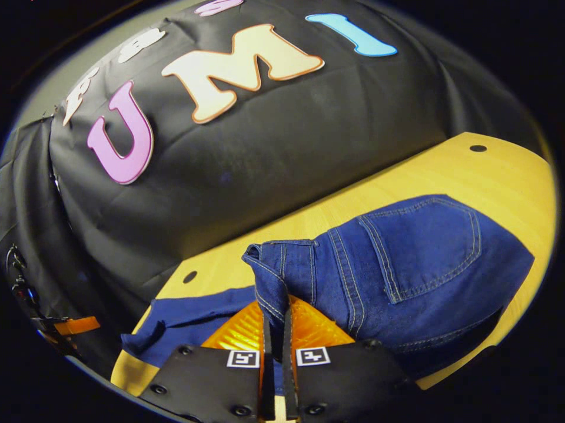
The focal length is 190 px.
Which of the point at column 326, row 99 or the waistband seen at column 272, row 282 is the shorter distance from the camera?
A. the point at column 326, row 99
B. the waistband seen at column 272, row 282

B.

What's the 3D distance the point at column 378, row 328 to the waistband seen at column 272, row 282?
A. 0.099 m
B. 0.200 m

A.

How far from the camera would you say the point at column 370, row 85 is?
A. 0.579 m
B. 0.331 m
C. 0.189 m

B.

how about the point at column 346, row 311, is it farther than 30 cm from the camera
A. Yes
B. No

B.

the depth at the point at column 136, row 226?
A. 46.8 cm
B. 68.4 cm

A.

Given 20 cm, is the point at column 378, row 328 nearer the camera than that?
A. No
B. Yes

B.

